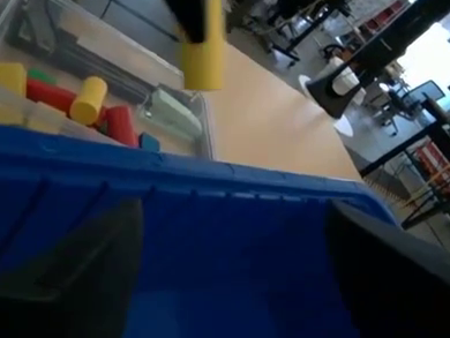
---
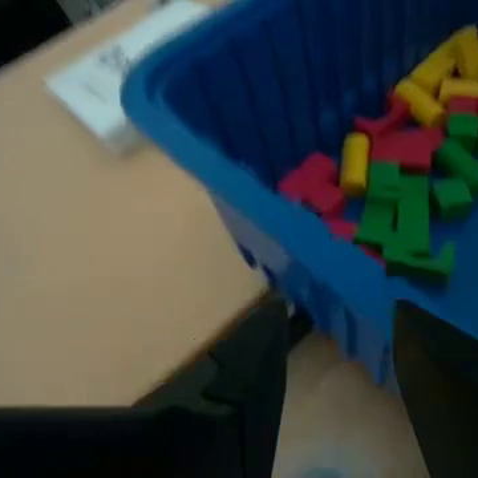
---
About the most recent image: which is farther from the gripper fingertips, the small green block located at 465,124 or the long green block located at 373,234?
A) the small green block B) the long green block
A) the small green block
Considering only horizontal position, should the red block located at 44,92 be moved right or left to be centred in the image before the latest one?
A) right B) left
A) right
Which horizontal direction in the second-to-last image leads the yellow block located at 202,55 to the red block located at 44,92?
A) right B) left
B) left
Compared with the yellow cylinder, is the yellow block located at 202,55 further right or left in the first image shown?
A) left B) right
B) right
